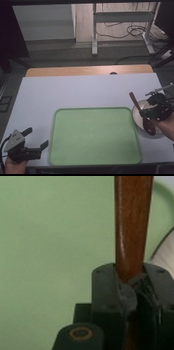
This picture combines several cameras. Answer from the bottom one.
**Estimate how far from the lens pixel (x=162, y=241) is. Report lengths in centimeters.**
20.9 cm

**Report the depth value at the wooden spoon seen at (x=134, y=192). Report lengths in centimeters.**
8.2 cm

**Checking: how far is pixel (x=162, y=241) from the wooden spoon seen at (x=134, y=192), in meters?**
0.134 m

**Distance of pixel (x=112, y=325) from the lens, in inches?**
3.0 in

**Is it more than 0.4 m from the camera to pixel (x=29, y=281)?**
No

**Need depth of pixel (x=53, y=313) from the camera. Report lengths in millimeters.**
237 mm

